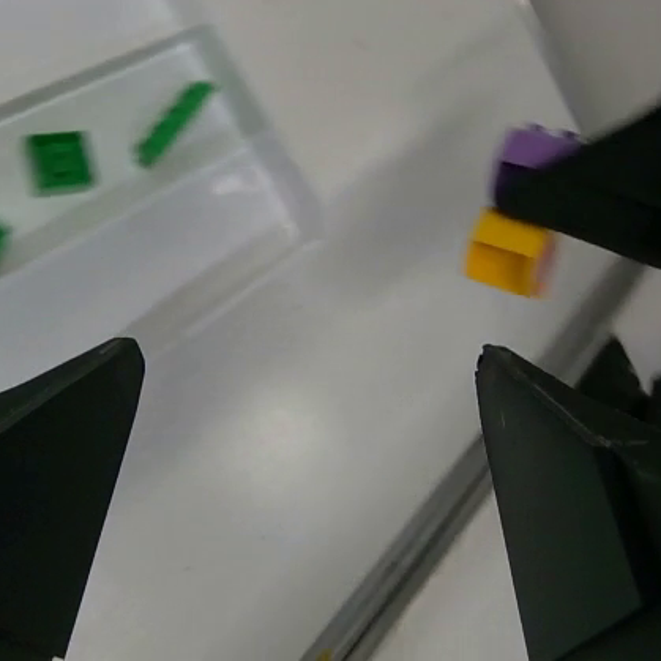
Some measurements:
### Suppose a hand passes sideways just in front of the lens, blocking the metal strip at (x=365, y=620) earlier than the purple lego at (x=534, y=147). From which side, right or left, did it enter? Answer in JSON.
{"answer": "left"}

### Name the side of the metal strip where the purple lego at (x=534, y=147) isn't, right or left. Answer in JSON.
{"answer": "left"}

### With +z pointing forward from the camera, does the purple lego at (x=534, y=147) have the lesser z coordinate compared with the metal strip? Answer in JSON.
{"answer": "yes"}

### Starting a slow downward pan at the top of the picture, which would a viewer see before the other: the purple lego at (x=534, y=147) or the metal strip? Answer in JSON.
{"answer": "the purple lego"}

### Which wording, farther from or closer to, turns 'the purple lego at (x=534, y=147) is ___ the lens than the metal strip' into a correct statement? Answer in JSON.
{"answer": "closer to"}

